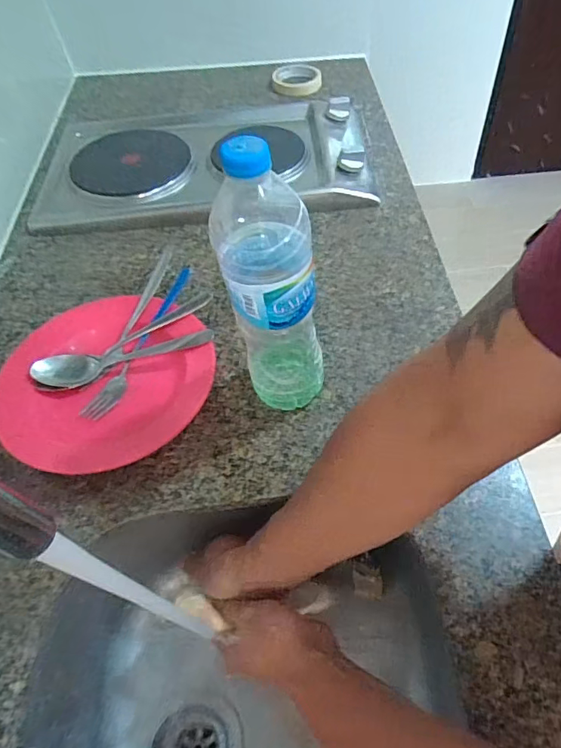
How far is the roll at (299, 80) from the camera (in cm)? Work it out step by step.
Edges: (270, 81), (322, 81)
True span: about 10.1 cm
Apparent span = 322 - 270 = 52 px
Focal length: about 470 px
Depth = focal length * true span / apparent span = 470 * 10.1 / 52 = 91.3 cm
